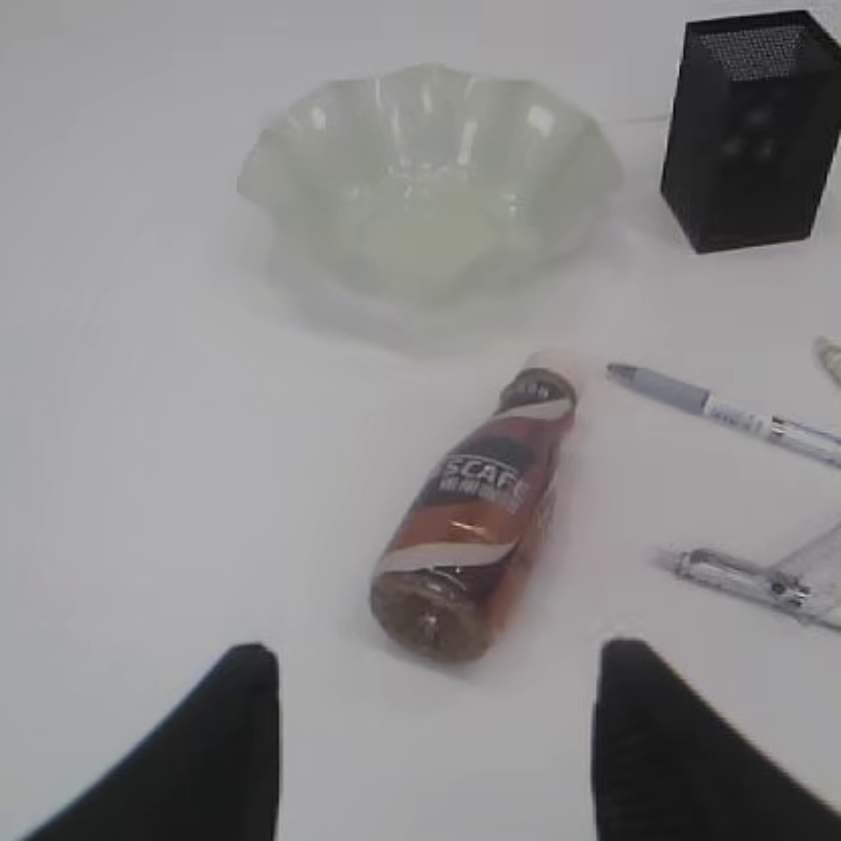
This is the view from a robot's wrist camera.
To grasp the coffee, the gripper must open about 2.1 in.
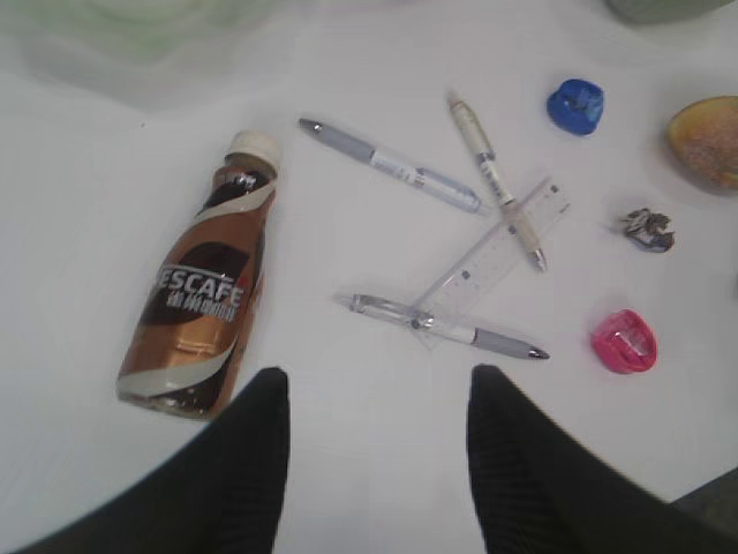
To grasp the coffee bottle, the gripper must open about 2.1 in.
